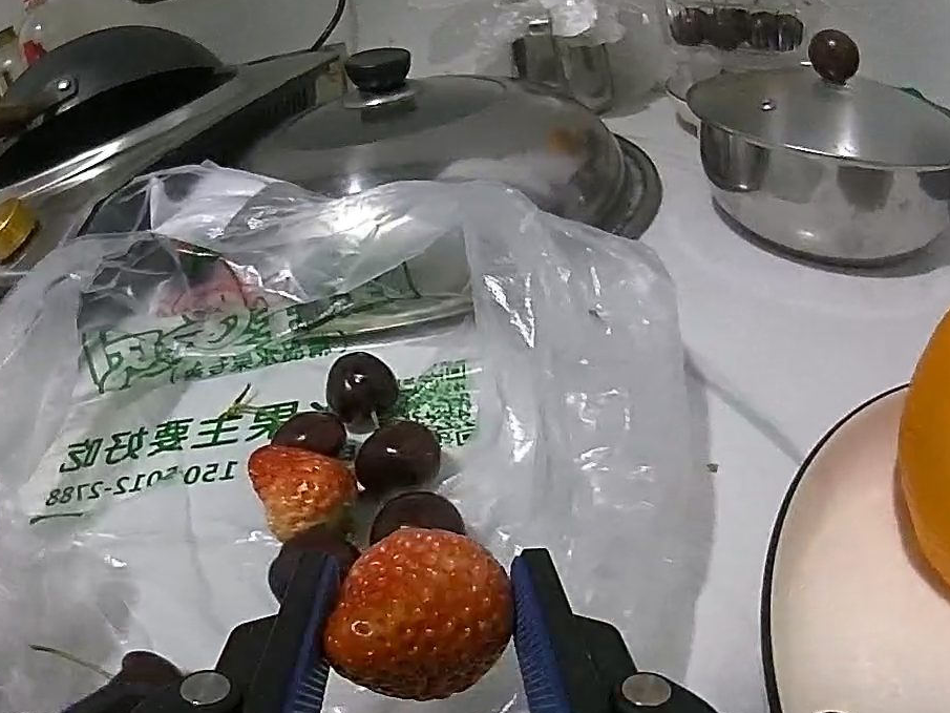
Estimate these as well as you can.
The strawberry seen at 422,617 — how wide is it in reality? My estimate is 3.0 cm.
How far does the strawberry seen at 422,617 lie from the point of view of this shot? The strawberry seen at 422,617 sits about 10.0 cm away.
